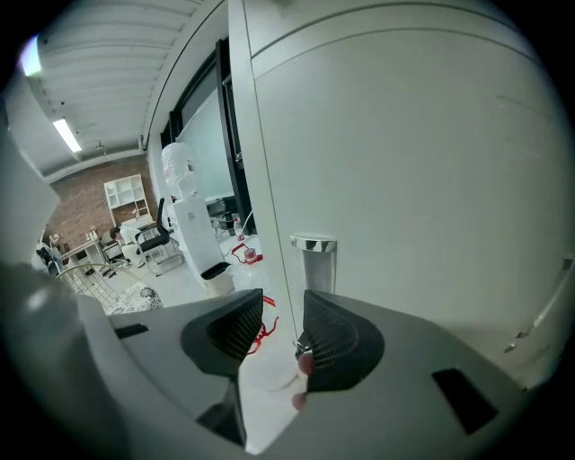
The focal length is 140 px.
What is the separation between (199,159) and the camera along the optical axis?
1.558m

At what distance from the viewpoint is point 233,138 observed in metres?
1.050

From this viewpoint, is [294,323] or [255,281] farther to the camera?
[255,281]

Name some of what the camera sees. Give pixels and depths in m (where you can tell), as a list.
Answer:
- white metal locker door [412, 171]
- chrome cylindrical handle [315, 263]: 0.120 m

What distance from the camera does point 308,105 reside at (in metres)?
0.074

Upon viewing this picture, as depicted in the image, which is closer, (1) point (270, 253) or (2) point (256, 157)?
(2) point (256, 157)

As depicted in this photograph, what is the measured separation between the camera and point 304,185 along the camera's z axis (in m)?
0.099

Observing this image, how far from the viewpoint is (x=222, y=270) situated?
1.101 metres

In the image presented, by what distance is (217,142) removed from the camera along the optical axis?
123.9cm

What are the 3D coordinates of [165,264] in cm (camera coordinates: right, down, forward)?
(-188.0, 60.3, 166.4)

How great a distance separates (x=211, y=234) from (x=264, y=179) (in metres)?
1.205

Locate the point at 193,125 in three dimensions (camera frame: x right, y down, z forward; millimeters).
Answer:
(-1309, -1436, 1429)

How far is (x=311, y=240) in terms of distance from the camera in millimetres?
112

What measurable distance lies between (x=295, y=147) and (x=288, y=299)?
0.586ft

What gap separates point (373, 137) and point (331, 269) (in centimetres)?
10.4

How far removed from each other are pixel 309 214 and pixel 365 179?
0.157 feet

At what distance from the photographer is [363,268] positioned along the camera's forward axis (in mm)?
94

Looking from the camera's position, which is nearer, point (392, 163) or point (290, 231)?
point (392, 163)
